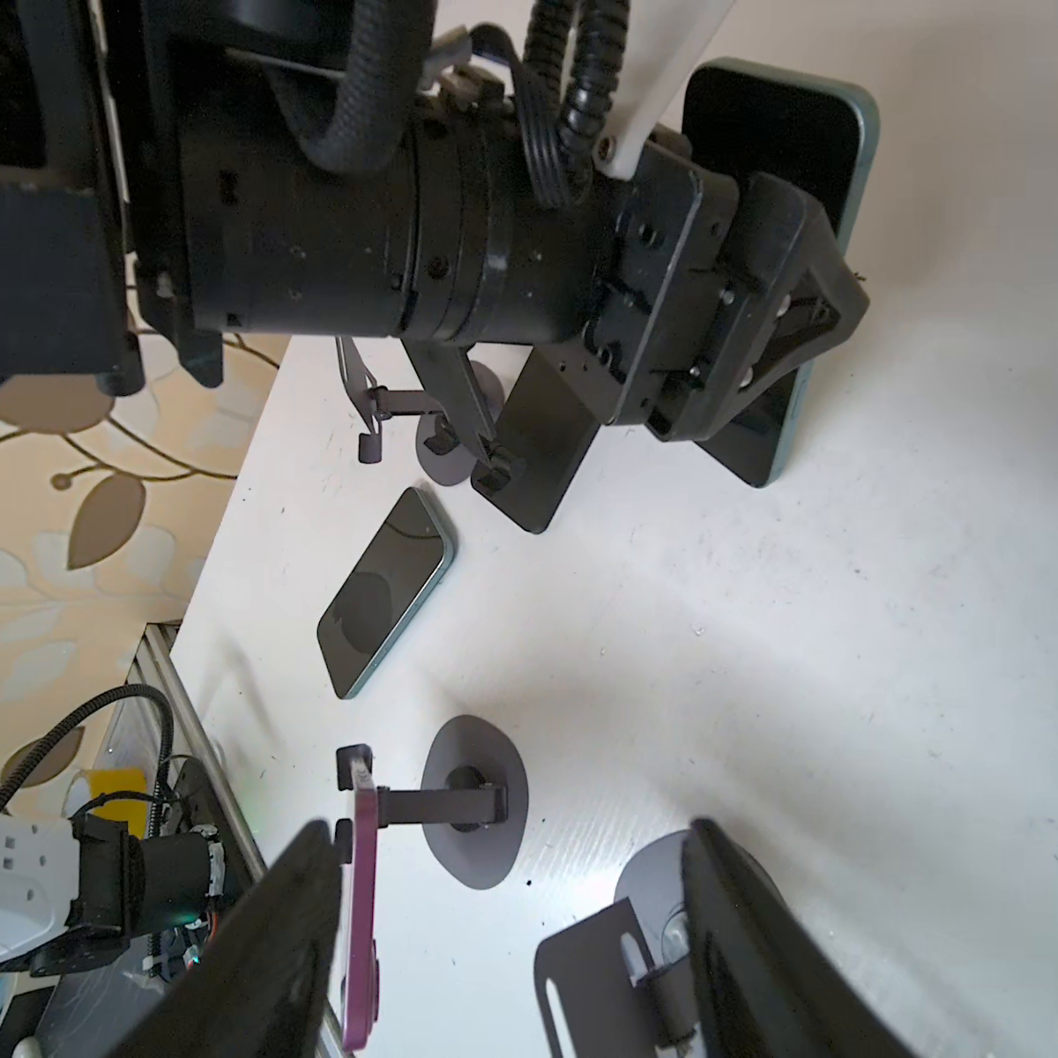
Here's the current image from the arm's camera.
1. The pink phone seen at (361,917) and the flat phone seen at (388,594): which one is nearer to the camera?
That's the pink phone.
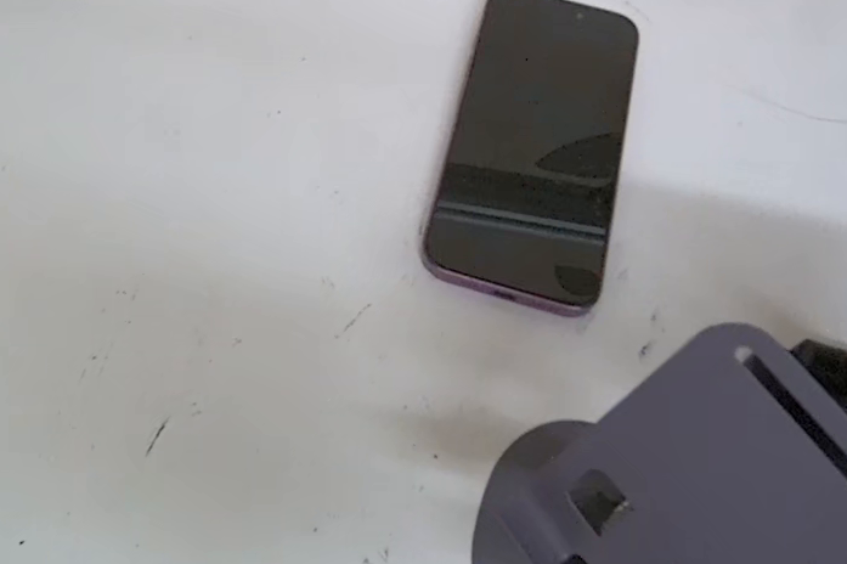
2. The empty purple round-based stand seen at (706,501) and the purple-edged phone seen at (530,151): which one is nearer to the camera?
That's the empty purple round-based stand.
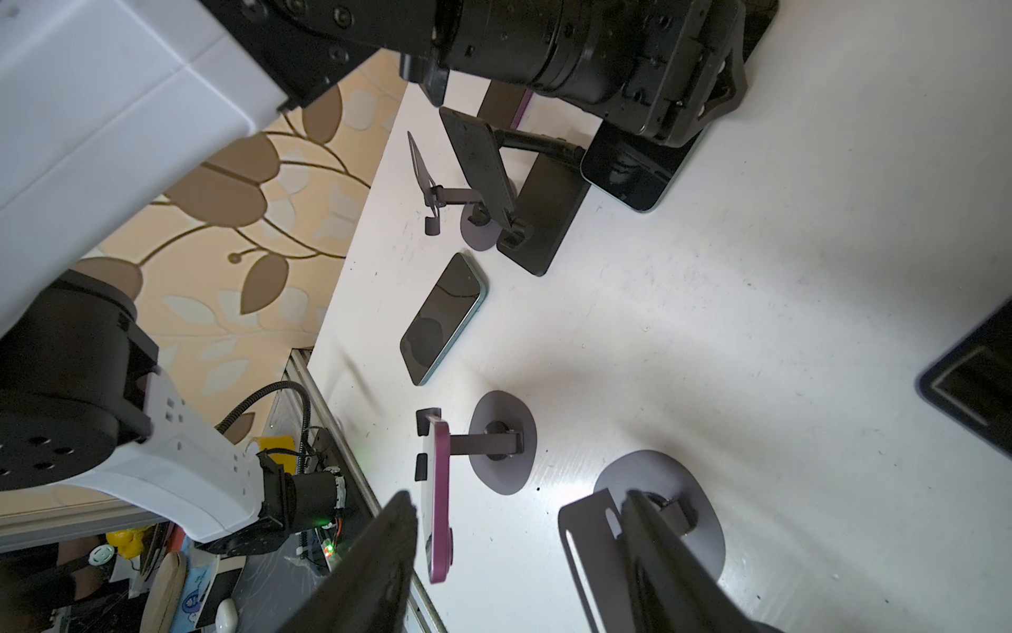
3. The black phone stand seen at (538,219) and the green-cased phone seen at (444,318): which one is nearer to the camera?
That's the black phone stand.
